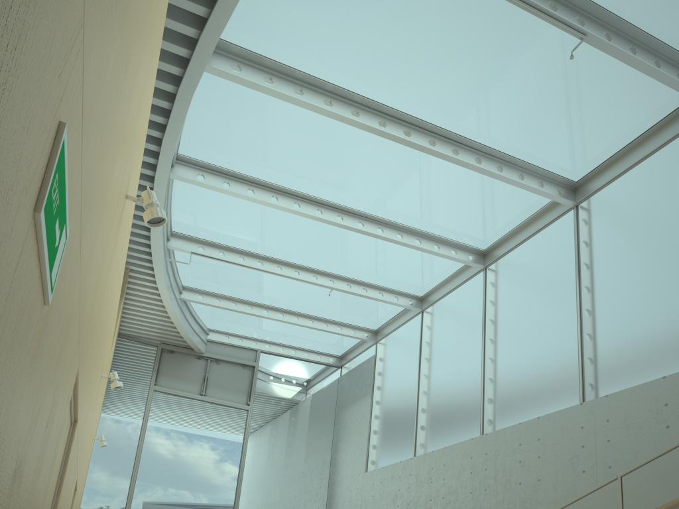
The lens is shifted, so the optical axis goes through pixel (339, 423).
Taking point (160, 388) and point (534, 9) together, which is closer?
point (534, 9)

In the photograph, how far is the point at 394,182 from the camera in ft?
22.4

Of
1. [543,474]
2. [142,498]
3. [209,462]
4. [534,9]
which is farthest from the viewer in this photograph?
[209,462]

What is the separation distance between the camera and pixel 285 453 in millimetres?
11803

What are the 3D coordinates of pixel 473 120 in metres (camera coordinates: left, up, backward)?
(-1.38, 3.12, -5.81)

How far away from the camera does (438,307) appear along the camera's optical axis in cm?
931

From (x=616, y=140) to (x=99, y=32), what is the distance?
651 centimetres

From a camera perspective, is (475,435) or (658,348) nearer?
(658,348)

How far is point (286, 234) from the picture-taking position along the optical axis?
8035 mm

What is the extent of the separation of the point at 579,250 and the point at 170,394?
7.74 metres

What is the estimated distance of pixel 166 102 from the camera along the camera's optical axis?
512cm

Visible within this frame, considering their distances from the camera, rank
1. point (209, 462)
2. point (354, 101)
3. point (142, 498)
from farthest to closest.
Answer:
point (209, 462) → point (142, 498) → point (354, 101)

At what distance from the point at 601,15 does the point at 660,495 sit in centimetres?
402

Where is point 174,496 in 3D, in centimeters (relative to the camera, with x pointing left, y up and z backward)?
(313, -138, -1067)

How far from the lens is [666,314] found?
5330mm

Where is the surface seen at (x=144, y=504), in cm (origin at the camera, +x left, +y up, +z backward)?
(361, -151, -1042)

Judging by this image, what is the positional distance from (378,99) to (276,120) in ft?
3.63

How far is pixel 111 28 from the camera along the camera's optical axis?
1.09 meters

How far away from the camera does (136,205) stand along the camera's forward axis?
22.4ft

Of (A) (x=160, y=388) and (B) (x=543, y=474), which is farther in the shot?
(A) (x=160, y=388)

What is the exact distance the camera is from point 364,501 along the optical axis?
10.3 meters

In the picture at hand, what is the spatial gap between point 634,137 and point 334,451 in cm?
785

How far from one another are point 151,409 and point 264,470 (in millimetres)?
2525
